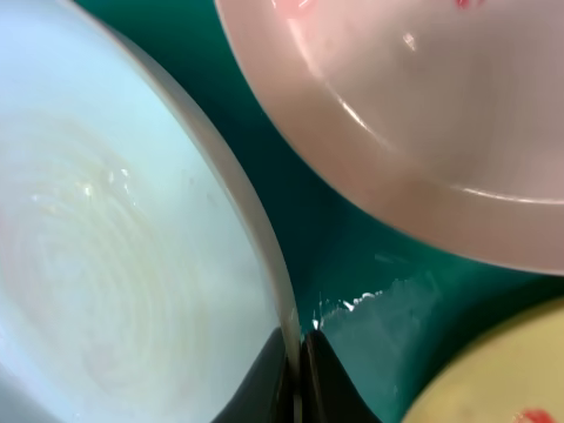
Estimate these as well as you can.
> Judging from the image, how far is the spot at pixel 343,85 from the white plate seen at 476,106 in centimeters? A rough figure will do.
4 centimeters
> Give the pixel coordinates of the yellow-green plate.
558,376
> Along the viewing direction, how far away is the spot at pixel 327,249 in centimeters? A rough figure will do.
14 centimeters
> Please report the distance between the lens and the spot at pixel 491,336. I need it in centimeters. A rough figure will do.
12 centimeters
